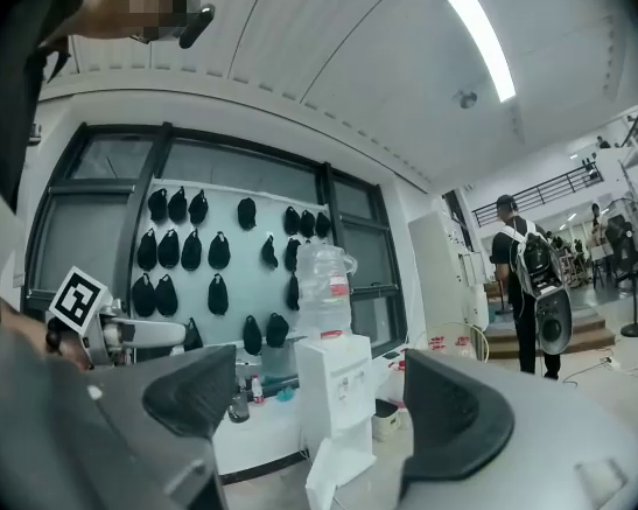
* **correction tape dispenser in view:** no
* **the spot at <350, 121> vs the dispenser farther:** spot at <350, 121>
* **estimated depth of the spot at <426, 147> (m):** 2.07
